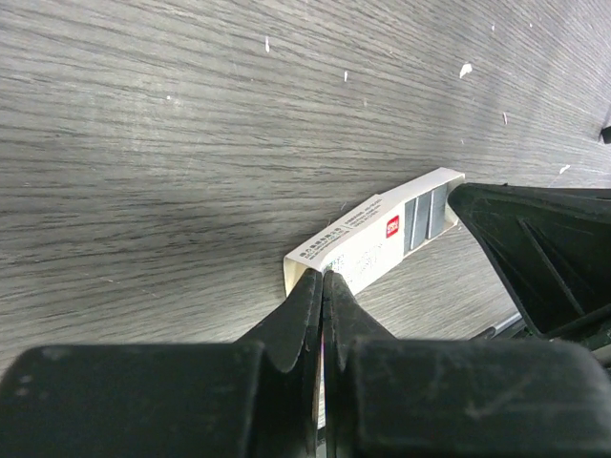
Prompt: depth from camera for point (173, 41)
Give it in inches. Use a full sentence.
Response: In this image, the depth of point (173, 41) is roughly 4.0 in.

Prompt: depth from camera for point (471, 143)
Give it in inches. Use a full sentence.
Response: In this image, the depth of point (471, 143) is roughly 8.7 in.

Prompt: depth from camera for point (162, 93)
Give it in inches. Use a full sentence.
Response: In this image, the depth of point (162, 93) is roughly 4.1 in.

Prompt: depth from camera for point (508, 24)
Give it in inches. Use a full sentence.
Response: In this image, the depth of point (508, 24) is roughly 8.1 in.

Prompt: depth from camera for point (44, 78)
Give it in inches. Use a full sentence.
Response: In this image, the depth of point (44, 78) is roughly 3.4 in.

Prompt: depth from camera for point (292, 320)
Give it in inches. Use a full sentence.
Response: In this image, the depth of point (292, 320) is roughly 3.8 in.

